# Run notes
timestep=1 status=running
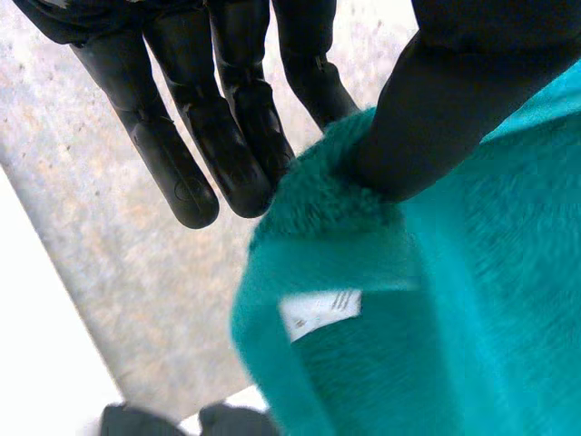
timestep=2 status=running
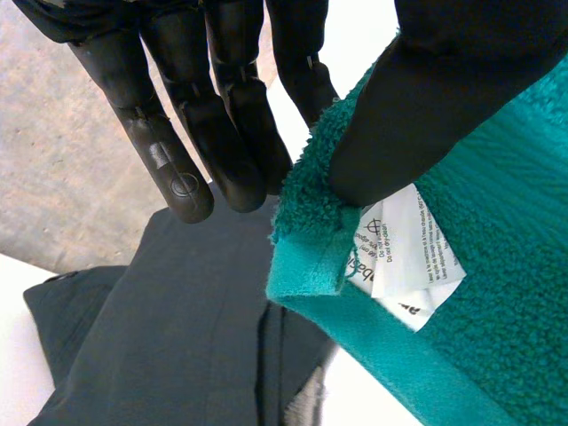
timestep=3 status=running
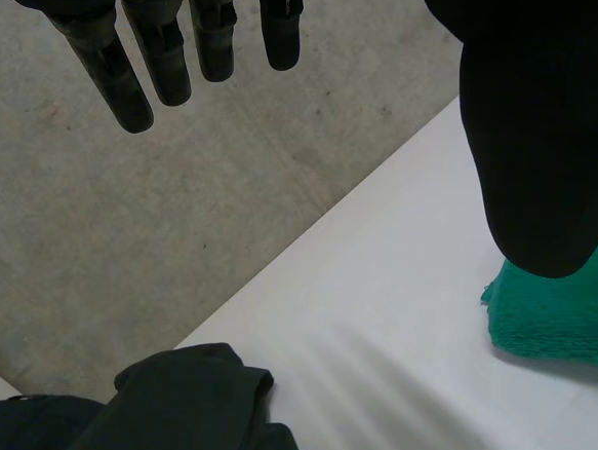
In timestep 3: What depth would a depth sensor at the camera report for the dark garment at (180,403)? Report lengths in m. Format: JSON {"value_m": 0.374}
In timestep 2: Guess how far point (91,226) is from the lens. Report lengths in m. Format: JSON {"value_m": 0.560}
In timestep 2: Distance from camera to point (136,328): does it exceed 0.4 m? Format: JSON {"value": false}
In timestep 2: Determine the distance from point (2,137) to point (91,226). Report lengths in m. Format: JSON {"value_m": 0.170}
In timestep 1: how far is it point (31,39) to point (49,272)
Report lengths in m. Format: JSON {"value_m": 0.400}
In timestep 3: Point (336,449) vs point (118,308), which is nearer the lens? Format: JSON {"value": "point (336,449)"}
